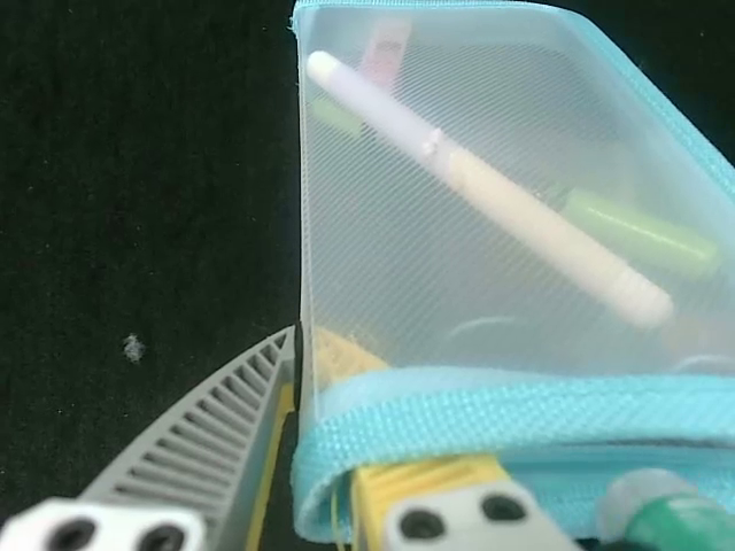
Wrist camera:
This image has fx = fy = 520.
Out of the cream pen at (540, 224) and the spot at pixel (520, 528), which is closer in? the spot at pixel (520, 528)
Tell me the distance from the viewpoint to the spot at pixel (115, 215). about 24.6 centimeters
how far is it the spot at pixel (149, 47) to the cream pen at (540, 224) about 20.4 centimeters
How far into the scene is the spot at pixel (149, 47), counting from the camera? about 25.7 centimeters
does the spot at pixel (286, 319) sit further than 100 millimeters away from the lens yep
